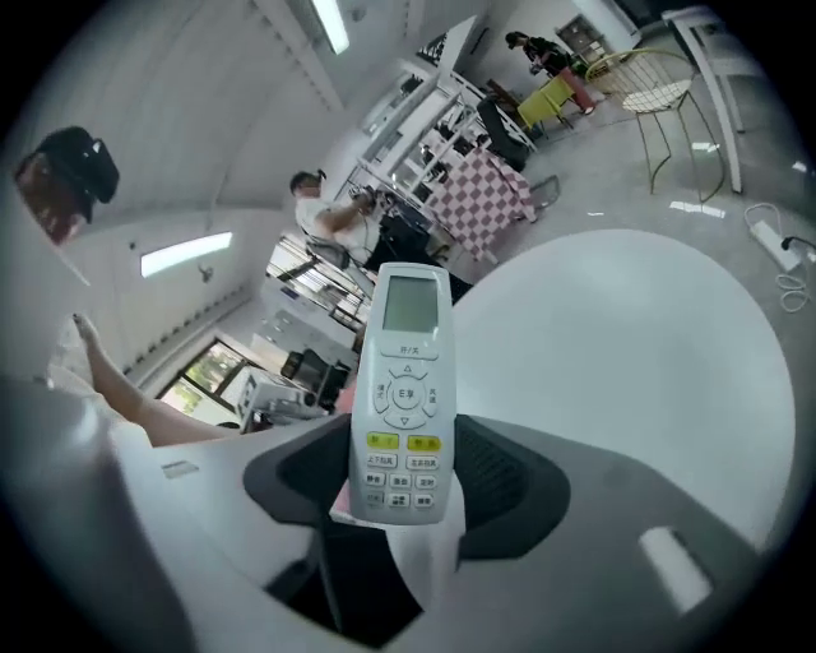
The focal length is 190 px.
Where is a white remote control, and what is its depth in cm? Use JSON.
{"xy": [402, 383], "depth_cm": 9.4}
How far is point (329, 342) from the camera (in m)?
3.61
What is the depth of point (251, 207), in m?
2.11
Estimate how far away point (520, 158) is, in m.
1.12
